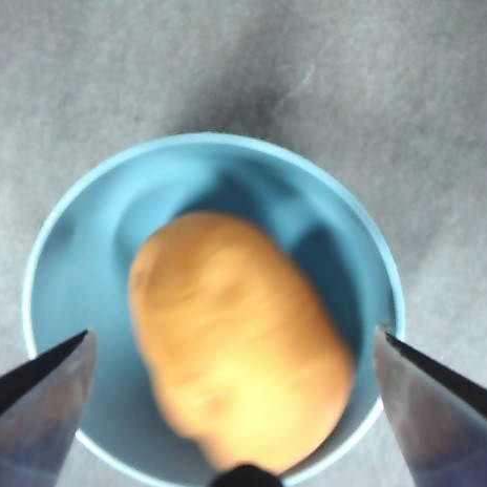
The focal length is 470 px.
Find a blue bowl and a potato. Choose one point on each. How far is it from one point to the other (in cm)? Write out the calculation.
Blue bowl: at (162, 178), depth ~ 16.9 cm
Potato: at (250, 364), depth ~ 15.2 cm
Difference in the image plane ~ 7.0 cm
Depth difference = 16.9 - 15.2 = 1.7 cm
Distance = sqrt(difference in the image plane**2 + depth difference**2) = sqrt(7.0**2 + 1.7**2) = 7.2 cm
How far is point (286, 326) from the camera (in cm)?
15.1
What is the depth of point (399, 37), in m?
0.184
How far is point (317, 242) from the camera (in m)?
0.182
